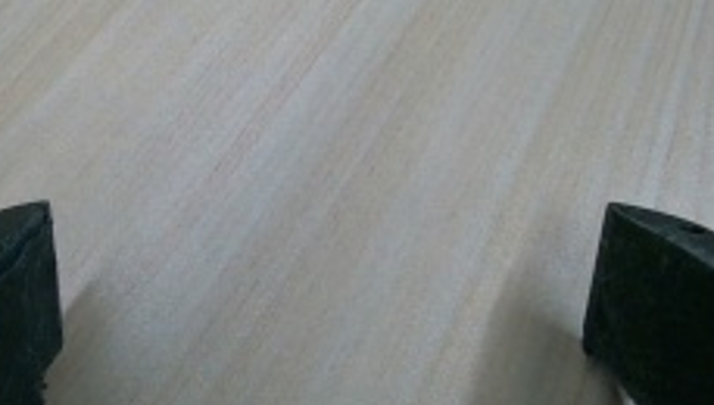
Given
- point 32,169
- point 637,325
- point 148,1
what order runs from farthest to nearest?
1. point 148,1
2. point 32,169
3. point 637,325

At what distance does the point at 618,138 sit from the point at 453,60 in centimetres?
3.3

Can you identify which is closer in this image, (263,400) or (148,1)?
(263,400)

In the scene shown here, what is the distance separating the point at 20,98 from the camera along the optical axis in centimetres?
12.0

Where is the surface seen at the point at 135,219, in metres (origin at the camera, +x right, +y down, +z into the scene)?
(-0.038, 0.003, 0.112)

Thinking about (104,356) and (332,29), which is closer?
(104,356)

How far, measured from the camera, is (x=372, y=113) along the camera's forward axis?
0.127 meters

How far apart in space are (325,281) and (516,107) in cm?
5.1

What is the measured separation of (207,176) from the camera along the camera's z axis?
11.7cm

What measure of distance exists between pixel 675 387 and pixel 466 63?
0.237ft

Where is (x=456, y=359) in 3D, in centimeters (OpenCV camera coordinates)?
(1.5, 2.4, 10.8)

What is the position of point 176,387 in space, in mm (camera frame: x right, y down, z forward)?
(-28, 28, 100)

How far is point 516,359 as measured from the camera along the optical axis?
11.0cm

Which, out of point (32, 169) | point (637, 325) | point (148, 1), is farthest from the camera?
point (148, 1)

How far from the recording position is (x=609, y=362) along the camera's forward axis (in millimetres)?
106

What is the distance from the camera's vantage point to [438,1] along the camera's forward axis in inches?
5.60

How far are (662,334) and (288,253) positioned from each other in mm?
55

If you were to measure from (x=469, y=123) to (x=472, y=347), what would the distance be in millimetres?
42

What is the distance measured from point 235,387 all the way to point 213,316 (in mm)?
12

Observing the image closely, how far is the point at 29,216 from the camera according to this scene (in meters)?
0.080

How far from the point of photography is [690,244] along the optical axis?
8.3cm

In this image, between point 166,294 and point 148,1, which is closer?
point 166,294

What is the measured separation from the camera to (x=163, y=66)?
4.99 inches
